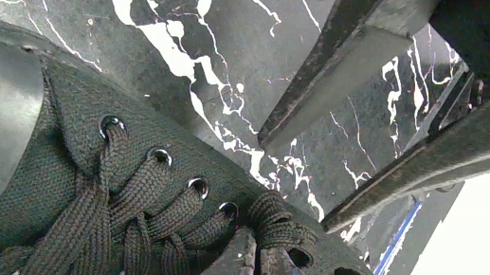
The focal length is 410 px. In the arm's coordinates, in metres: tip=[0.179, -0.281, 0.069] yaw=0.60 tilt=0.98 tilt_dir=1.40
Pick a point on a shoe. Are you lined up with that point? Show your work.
Shoe: at (54, 202)
Where the gripper would land if lowered vertically: (171, 209)
Offset right in the image ~ -0.063 m
Offset up in the image ~ 0.023 m
Image right, in the arm's axes = (cos(yaw), sin(yaw)) = (cos(0.60), sin(0.60)) = (0.825, 0.565)
Image up, in the arm's axes = (-sin(yaw), cos(yaw)) = (-0.565, 0.825)
Move = offset right * image right + offset up * image up = -0.063 * (0.825, 0.565) + 0.023 * (-0.565, 0.825) = (-0.065, -0.017) m
Target = tip + move = (0.179, -0.281) + (-0.065, -0.017) = (0.114, -0.298) m
Distance to move = sqrt((-0.065)**2 + (-0.017)**2) = 0.067 m
Lined up (within 0.02 m)? 0.067 >= 0.02, so no
